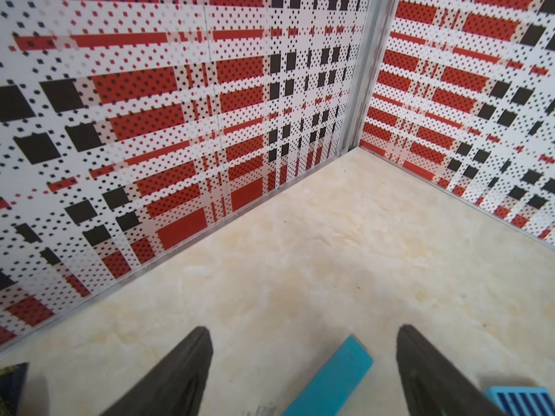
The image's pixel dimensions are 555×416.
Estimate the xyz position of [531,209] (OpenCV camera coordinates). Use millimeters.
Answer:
(454, 2, 368)

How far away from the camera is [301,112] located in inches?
16.10

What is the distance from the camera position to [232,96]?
30.4 cm

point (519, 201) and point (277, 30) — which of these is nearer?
point (277, 30)

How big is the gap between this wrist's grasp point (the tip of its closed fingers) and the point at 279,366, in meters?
0.153

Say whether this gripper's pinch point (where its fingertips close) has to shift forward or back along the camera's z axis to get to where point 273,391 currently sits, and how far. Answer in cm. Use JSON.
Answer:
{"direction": "forward", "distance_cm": 11.2}

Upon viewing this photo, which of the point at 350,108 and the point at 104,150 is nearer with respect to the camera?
the point at 104,150

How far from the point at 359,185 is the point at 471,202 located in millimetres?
244

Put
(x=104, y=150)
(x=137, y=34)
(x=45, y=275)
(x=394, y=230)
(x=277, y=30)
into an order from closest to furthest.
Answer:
(x=137, y=34)
(x=104, y=150)
(x=45, y=275)
(x=277, y=30)
(x=394, y=230)

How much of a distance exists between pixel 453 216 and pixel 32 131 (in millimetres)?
520

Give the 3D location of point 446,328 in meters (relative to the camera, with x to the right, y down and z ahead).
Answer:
(0.189, 0.126, 0.243)

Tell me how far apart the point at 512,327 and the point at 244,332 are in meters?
0.305

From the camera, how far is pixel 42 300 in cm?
27.7

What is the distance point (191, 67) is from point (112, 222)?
18.2 centimetres

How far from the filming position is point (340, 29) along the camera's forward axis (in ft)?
1.213

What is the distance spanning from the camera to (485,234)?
34.3 cm

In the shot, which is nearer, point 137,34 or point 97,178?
point 137,34

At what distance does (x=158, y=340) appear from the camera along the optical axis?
9.24 inches

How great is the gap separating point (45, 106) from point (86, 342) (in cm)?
19.0

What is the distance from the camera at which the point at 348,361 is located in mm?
209

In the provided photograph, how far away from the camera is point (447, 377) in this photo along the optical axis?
6.3 centimetres

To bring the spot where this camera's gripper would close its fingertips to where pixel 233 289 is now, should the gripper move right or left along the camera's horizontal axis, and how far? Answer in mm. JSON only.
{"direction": "left", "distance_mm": 59}

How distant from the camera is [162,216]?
1.063 ft

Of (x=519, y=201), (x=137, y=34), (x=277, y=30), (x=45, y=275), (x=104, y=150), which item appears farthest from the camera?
(x=519, y=201)

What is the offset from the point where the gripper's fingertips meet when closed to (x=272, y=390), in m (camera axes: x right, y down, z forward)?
(-0.014, 0.100, 0.113)

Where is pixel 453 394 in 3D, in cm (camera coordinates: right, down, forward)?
(4.7, 4.6, 5.7)

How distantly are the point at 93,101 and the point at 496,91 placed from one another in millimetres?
527
